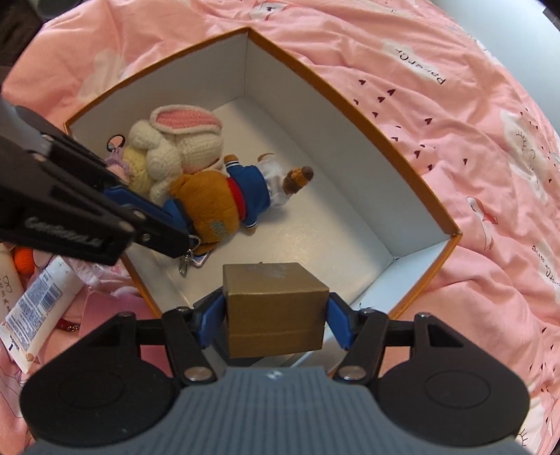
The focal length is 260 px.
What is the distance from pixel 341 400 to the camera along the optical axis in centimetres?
4.4

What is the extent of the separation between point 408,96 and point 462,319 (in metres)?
0.352

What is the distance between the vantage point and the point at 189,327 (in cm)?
8.9

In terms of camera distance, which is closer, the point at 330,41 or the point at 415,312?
the point at 415,312

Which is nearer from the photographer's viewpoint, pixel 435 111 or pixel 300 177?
pixel 300 177

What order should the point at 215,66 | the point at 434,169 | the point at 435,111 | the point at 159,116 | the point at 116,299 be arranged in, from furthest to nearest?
the point at 435,111 → the point at 434,169 → the point at 215,66 → the point at 159,116 → the point at 116,299

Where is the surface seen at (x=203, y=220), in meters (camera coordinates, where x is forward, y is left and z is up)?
(0.218, 0.064, 0.011)

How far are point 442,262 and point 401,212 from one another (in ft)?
0.238

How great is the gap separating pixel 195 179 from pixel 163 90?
110 millimetres

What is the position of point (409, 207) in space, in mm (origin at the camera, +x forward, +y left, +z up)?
(214, -119, 24)

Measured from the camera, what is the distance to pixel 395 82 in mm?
373

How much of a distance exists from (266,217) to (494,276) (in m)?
0.294

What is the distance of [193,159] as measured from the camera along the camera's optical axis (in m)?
0.250

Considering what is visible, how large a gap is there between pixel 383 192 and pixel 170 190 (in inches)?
7.97

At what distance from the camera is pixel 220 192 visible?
0.222 m

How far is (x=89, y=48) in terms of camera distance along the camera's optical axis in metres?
0.234

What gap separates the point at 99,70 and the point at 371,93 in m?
0.417

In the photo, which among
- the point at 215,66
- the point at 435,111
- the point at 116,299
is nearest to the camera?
the point at 116,299

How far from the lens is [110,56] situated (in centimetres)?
26.7

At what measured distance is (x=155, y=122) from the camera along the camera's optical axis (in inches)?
8.17

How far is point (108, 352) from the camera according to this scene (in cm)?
5.5

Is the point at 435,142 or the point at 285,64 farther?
the point at 435,142

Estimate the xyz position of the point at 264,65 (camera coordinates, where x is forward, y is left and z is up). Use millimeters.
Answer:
(245, 14, 184)
